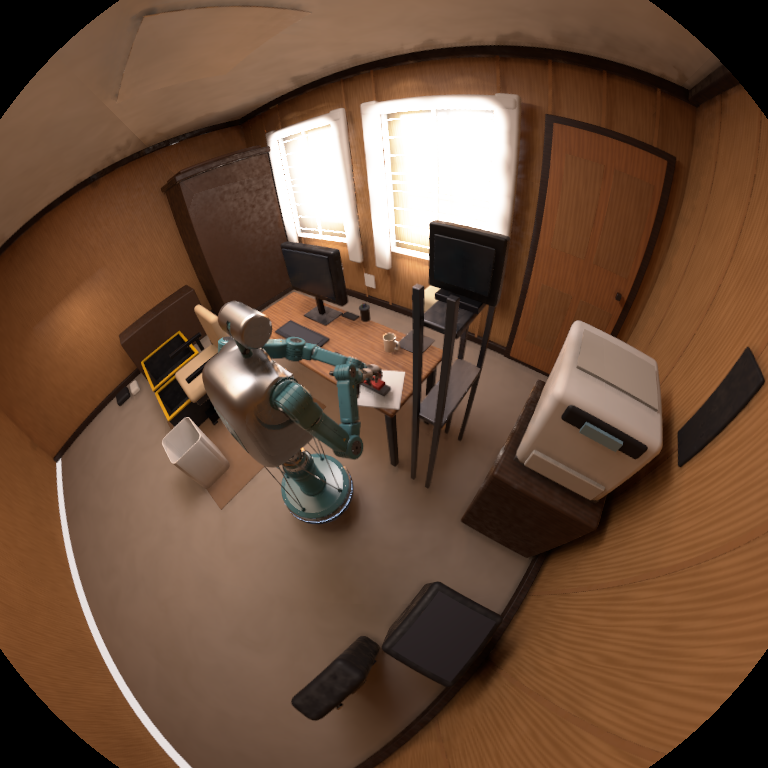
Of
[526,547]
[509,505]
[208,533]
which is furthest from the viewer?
[208,533]

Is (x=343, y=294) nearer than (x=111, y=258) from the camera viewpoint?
Yes

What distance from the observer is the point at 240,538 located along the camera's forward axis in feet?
5.32

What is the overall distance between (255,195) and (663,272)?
407.1cm

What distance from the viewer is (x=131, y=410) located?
8.239 feet

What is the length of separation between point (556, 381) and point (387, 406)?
82.6cm

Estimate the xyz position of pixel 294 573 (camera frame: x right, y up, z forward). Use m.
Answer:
(-0.581, -1.230, 1.473)

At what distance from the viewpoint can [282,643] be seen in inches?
44.70

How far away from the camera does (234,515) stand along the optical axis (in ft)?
5.71

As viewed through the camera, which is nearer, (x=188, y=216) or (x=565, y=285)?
(x=565, y=285)

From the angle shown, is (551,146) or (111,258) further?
(111,258)

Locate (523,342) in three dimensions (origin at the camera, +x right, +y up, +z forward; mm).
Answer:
(1290, 384, 2362)

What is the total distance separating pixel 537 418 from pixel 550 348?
5.515 feet

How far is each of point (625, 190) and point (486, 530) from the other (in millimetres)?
2356

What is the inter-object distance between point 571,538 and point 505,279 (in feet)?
6.60

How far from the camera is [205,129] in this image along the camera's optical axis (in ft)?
6.67

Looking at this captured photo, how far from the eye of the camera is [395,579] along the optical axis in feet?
4.71

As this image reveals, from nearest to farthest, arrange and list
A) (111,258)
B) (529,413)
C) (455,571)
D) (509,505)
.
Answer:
1. (509,505)
2. (529,413)
3. (455,571)
4. (111,258)

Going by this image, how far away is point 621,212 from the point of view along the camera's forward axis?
3.655 ft

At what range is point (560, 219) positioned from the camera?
1457 mm

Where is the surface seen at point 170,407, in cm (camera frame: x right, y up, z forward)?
(-231.3, -25.5, 242.8)

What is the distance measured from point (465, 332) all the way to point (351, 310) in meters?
2.21

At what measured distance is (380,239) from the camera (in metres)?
2.50
